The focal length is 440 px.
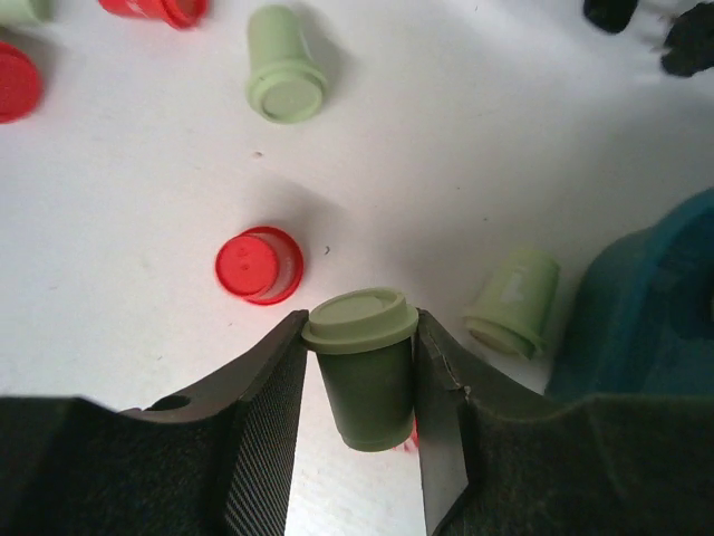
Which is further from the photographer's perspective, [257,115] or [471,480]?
[257,115]

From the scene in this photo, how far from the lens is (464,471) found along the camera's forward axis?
0.218 ft

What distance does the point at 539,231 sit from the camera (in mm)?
208

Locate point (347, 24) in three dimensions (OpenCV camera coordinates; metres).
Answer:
(-0.006, -0.121, 0.213)

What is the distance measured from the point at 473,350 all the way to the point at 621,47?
16.4cm

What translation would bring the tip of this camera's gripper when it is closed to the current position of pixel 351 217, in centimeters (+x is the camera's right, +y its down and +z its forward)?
(0.2, -4.3, 6.0)

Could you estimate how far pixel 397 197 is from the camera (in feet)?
0.69

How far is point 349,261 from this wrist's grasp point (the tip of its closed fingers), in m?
0.06

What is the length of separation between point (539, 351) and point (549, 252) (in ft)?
0.17

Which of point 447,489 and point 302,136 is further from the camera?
point 302,136

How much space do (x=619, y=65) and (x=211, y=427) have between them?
24.5cm

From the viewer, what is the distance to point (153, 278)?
20.8 cm

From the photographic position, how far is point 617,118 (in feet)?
0.69

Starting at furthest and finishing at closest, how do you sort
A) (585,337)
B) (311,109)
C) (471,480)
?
1. (311,109)
2. (585,337)
3. (471,480)

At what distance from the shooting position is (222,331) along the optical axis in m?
0.21

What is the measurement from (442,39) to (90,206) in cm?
18.9

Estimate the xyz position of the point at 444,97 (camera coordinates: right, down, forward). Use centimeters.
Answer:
(4.1, -8.4, 21.1)

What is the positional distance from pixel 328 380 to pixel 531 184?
0.14 m

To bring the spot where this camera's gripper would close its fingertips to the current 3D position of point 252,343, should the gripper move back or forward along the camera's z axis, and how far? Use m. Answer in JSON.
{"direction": "forward", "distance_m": 0.058}

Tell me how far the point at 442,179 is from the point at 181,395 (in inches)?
6.40

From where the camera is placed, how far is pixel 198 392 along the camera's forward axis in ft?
0.27

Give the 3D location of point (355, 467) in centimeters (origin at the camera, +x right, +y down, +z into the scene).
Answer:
(-0.2, 9.2, 20.4)

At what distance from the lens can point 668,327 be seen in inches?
8.00

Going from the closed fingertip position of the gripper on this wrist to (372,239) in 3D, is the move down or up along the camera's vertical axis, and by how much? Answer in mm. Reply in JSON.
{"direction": "up", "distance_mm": 33}

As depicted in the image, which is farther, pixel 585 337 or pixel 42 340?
pixel 42 340

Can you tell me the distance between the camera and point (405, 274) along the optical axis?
208 mm

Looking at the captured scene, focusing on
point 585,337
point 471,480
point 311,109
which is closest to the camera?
point 471,480
